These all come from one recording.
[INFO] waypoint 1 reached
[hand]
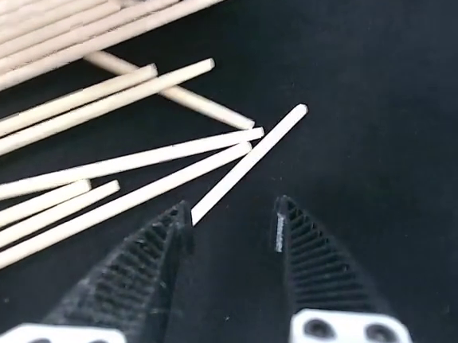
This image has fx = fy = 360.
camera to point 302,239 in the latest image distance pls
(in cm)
11.4 cm

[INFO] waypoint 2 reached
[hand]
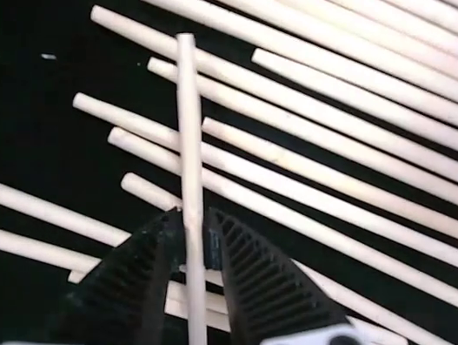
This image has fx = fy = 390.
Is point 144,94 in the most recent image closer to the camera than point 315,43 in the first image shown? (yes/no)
yes

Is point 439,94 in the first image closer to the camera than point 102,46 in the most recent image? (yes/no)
no

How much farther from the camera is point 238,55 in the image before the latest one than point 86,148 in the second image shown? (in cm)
5.1 cm

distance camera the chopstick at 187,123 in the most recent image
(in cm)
11.7 cm

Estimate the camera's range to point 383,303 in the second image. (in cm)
14.8 cm

